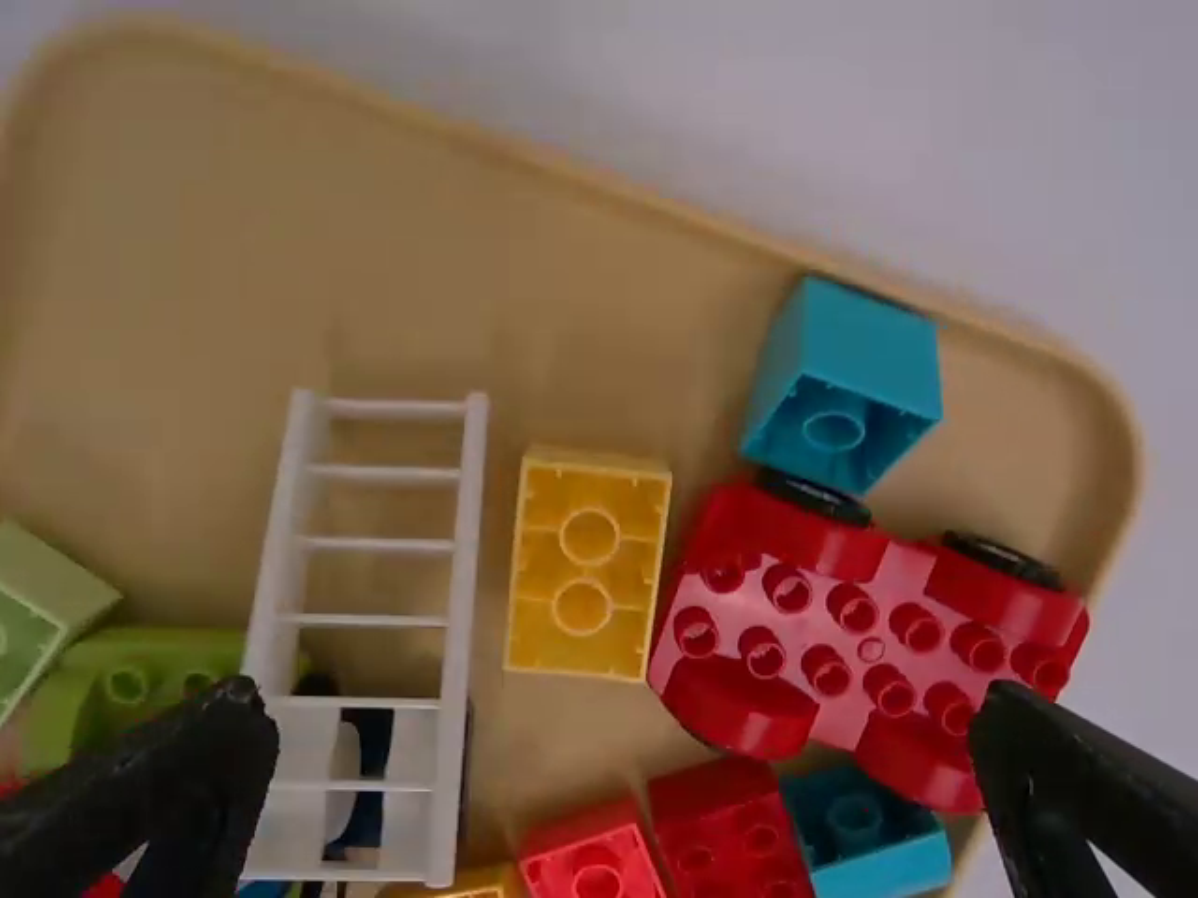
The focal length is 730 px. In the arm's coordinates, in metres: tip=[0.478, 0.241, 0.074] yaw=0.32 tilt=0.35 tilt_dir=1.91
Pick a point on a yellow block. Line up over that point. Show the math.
Yellow block: at (584, 567)
Going straight down, the gripper lands at: (620, 576)
Error right in the picture ≈ -0.008 m
Error up in the picture ≈ 0.003 m
Picture right, in the arm's axes = (cos(yaw), sin(yaw)) = (cos(0.32), sin(0.32)) = (0.949, 0.315)
Picture up, in the arm's axes = (-sin(yaw), cos(yaw)) = (-0.315, 0.949)
Move = error right × picture right + error up × picture up = -0.008 × (0.949, 0.315) + 0.003 × (-0.315, 0.949) = (-0.009, 0.000) m
New position = tip + move = (0.478, 0.241) + (-0.009, 0.000) = (0.469, 0.241) m
Distance to move = √((-0.009)² + 0.000²) = 0.009 m
Lined up to begin with (within 0.02 m)? 0.009 < 0.02, so yes
